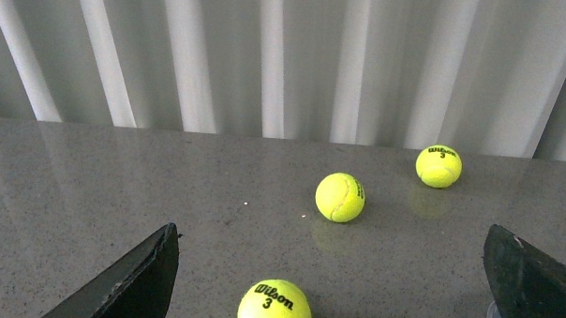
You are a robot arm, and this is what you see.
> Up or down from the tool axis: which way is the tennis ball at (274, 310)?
For pointing at the tennis ball at (274, 310), the required vertical shift in the end effector's frame is down.
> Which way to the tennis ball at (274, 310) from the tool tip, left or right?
Measured against the claw, the tennis ball at (274, 310) lies left.
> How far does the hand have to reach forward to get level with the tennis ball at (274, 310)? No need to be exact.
Along the tool axis, the tennis ball at (274, 310) sits beyond the tool tip by 14 centimetres.
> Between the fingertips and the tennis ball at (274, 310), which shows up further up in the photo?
In the photo, the fingertips appear further up.
